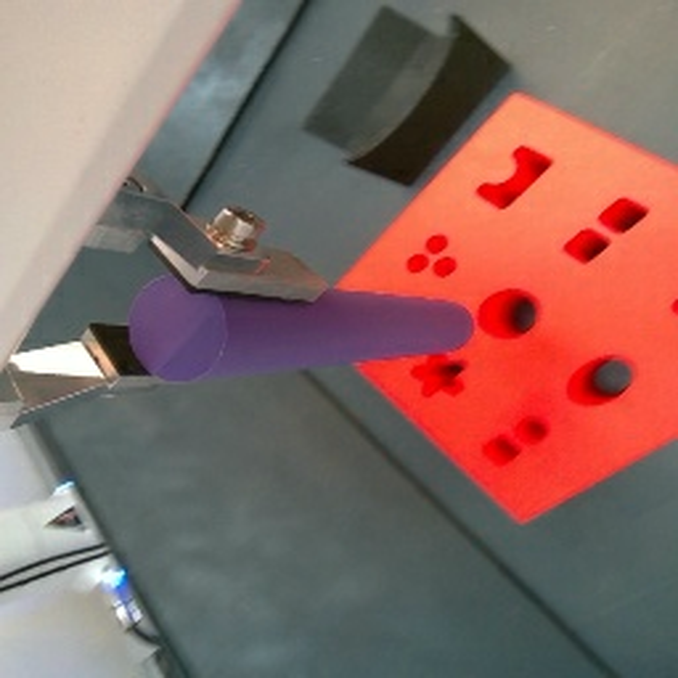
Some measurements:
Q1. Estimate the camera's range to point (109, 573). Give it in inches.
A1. It's 21.7 inches away.

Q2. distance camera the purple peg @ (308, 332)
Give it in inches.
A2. I'd say 5.7 inches.

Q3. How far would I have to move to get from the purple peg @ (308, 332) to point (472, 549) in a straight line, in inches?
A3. Best guess: 12.5 inches.

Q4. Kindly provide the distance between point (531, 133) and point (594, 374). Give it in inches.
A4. Roughly 7.3 inches in a straight line.

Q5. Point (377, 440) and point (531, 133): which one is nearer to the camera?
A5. The closer one is point (531, 133).

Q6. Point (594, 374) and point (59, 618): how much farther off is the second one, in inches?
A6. Point (59, 618) sits 15.2 inches further back.

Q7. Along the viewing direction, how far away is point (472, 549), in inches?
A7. Point (472, 549) sits about 14.9 inches away.

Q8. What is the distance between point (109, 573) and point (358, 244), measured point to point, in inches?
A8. About 19.4 inches, straight-line.

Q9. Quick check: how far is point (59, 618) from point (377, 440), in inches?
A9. I'd say 24.0 inches.

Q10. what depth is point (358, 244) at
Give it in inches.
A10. Approximately 17.4 inches.

